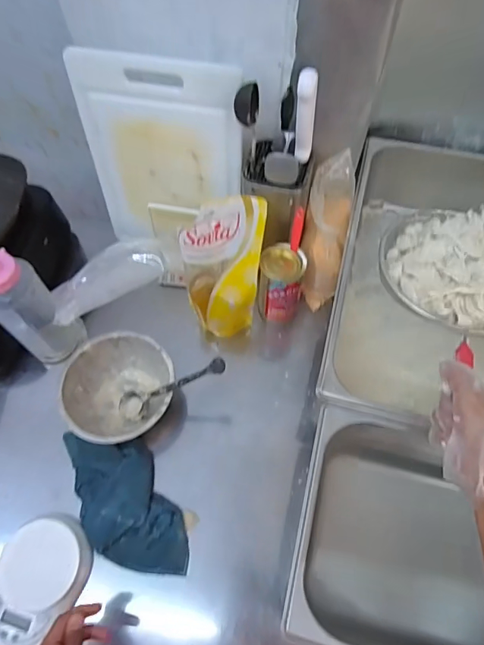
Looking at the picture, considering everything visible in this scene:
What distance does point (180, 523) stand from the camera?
0.622 m

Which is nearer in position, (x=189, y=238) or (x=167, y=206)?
(x=189, y=238)

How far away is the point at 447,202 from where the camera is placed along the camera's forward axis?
87.3cm

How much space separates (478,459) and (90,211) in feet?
3.614

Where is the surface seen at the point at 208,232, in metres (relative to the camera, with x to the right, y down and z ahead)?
(-0.049, -0.129, 0.620)

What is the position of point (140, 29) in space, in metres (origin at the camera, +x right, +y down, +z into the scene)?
(-0.137, -0.396, 0.582)

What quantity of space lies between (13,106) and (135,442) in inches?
31.64

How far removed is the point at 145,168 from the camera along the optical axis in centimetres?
69.0

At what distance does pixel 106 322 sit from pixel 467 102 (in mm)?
762

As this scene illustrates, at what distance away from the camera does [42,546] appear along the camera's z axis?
0.578 meters

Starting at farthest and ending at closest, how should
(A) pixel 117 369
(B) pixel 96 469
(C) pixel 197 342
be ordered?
(C) pixel 197 342 → (A) pixel 117 369 → (B) pixel 96 469

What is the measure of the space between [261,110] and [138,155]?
0.665 feet

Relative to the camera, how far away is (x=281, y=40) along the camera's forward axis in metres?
0.571

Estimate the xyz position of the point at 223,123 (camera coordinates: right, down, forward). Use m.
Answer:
(-0.026, -0.280, 0.607)

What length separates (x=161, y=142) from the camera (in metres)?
0.657

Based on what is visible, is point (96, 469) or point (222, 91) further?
point (96, 469)

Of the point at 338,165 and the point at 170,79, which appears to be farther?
the point at 338,165

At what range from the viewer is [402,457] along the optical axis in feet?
2.082

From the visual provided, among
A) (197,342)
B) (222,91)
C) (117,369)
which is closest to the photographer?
(222,91)

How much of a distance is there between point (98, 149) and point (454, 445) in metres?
0.650

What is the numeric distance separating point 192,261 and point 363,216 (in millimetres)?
423

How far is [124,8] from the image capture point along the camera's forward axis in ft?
1.855

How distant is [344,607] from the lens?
1.862 feet
